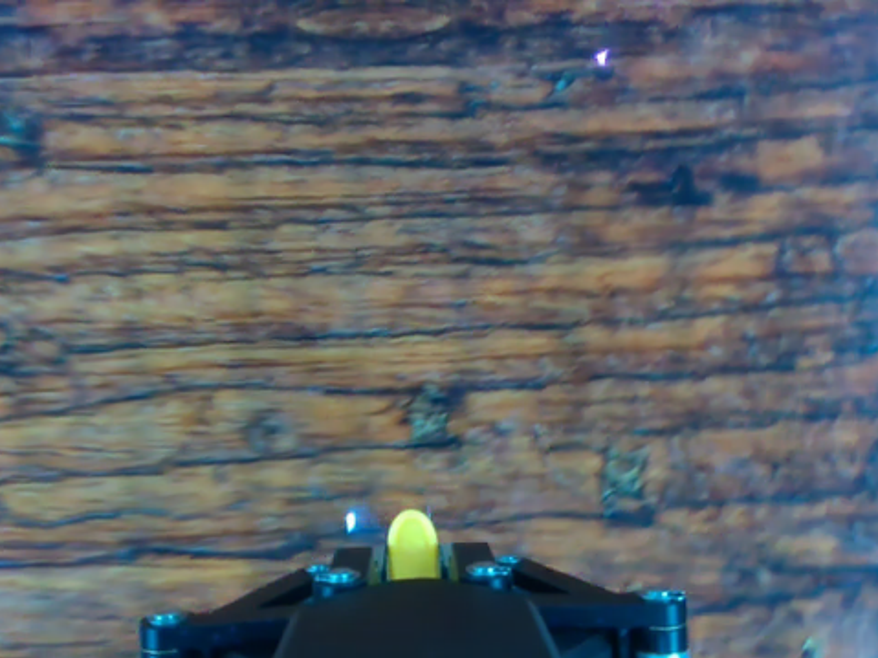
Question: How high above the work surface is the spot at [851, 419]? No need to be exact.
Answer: Approximately 0 millimeters

